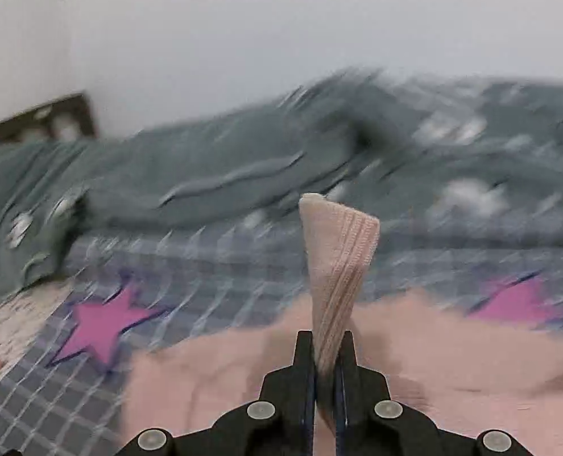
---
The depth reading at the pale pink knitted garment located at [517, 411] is eighteen centimetres.
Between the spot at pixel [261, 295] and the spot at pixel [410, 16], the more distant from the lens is the spot at pixel [410, 16].
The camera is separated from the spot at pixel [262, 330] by thirty-three centimetres.
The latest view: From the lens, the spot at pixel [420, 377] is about twenty-three centimetres away.
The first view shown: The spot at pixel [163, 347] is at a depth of thirty-three centimetres.
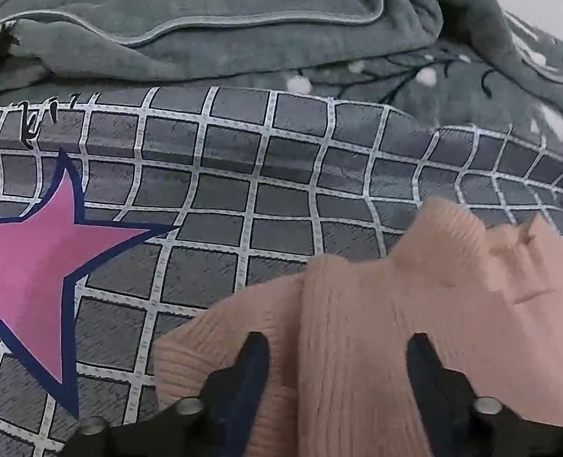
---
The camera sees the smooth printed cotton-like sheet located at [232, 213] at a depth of twenty-two centimetres.
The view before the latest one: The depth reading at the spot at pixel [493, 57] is fifty-six centimetres.
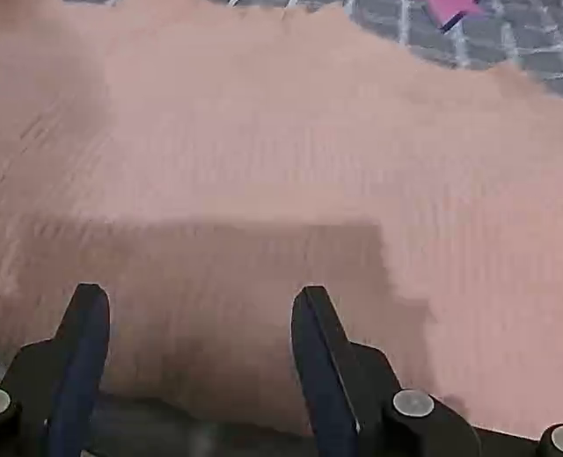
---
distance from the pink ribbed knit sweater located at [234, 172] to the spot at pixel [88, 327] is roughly ten centimetres
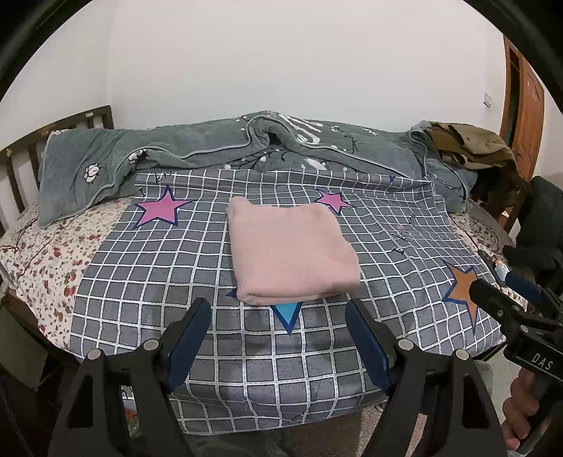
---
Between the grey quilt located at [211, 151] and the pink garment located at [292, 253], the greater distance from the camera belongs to the grey quilt.
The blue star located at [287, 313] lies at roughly thirty-one centimetres from the camera.
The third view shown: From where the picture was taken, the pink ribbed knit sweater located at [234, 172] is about nineteen centimetres away.
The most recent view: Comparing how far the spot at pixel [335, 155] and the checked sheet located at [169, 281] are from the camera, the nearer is the checked sheet located at [169, 281].
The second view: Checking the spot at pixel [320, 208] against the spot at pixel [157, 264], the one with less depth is the spot at pixel [157, 264].
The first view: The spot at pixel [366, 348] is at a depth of twenty-seven centimetres.
